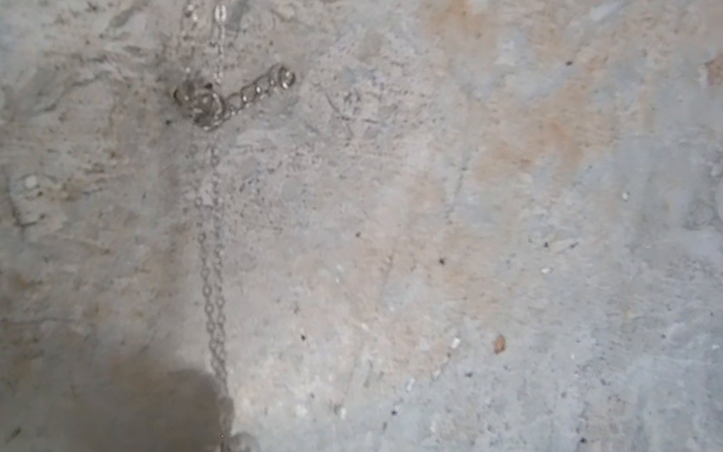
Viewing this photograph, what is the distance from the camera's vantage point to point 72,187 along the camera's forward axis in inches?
3.29

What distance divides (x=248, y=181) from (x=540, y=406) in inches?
3.51

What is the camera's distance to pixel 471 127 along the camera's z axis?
0.126 m

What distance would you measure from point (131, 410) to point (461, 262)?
0.072m

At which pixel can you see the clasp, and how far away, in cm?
(207, 103), 9.4 cm

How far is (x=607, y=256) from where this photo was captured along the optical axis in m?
0.154

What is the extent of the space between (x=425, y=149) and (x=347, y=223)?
0.88 inches

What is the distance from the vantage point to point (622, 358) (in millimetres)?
163

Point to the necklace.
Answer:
(216, 284)

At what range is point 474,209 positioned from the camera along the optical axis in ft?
0.426

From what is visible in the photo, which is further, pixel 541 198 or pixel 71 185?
pixel 541 198

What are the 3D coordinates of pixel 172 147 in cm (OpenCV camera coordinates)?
(-3.2, -1.2, 9.1)

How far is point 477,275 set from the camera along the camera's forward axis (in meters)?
0.133

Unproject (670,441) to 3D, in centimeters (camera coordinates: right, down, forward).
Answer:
(7.7, 5.1, 17.7)

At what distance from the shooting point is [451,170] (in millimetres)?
125

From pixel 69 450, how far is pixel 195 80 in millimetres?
61

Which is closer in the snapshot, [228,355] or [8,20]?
[8,20]

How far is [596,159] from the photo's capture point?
0.148 meters
